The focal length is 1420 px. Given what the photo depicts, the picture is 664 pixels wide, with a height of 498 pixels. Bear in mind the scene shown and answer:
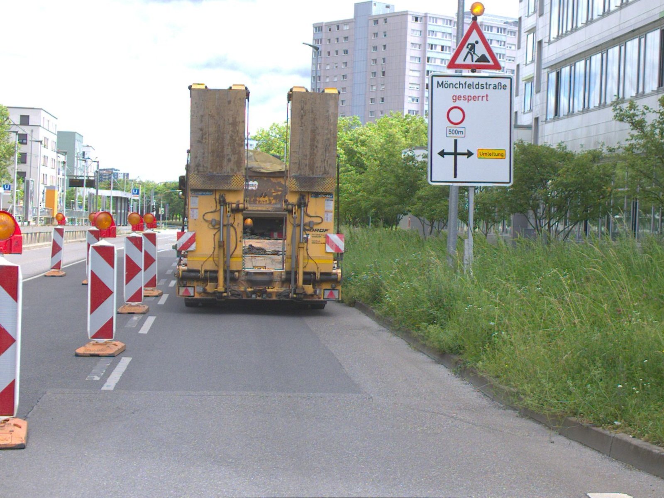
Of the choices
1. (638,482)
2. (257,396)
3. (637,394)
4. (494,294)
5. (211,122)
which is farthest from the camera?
(211,122)

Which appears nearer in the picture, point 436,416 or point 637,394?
point 637,394

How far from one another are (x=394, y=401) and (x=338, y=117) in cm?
956

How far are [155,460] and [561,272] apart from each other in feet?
25.9

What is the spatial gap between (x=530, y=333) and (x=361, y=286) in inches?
448

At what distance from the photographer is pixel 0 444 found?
916cm

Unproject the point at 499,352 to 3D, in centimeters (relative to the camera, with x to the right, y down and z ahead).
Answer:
(160, 98, 1359)

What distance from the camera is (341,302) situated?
24989 millimetres

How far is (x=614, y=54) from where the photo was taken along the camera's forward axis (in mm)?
51108

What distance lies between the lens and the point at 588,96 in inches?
2165

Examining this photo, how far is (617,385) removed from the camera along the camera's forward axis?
33.3 ft

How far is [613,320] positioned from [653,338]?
2289 millimetres

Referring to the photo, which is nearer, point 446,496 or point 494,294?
point 446,496

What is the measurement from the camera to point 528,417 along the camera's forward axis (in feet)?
36.5

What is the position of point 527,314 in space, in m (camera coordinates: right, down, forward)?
(1.92, 0.64, 13.94)

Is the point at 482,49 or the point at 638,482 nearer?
the point at 638,482

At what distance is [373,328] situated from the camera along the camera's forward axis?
1981 cm

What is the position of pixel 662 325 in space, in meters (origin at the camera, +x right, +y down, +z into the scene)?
(2.63, 0.60, 11.30)

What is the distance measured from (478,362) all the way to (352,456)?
15.5 ft

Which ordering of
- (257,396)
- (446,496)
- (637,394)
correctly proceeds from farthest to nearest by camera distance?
(257,396) > (637,394) > (446,496)

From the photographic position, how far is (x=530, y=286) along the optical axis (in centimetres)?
1612

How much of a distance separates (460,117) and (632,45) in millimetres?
29865

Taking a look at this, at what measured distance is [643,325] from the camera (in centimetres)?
1184
